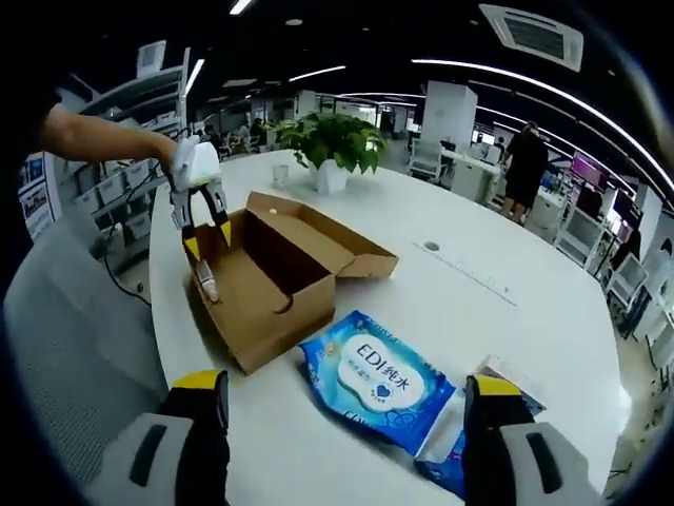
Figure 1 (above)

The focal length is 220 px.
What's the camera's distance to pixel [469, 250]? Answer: Depth: 528 mm.
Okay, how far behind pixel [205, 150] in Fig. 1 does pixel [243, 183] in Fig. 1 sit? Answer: The gap is 634 mm.
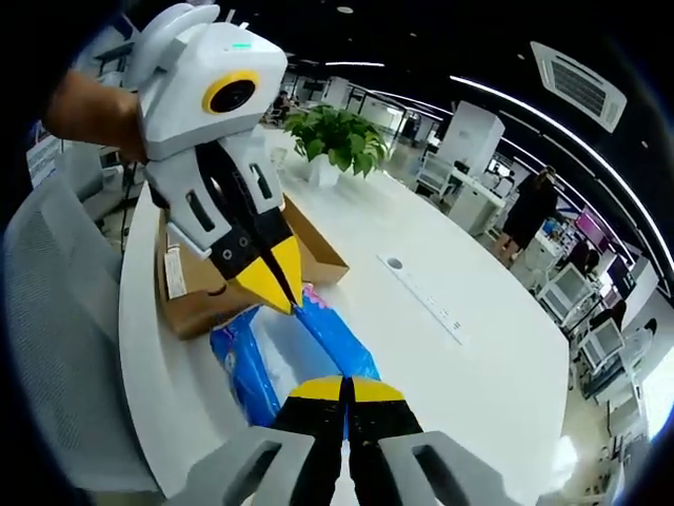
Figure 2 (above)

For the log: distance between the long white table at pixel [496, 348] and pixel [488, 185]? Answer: Best guess: 5369 mm.
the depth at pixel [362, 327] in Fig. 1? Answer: 283 mm or so.
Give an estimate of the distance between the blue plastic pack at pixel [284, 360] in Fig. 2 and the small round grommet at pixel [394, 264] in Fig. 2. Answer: Looks like 447 mm.
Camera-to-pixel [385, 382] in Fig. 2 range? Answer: That's 308 mm.
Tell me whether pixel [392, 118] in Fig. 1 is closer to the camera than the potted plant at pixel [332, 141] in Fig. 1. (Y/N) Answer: N
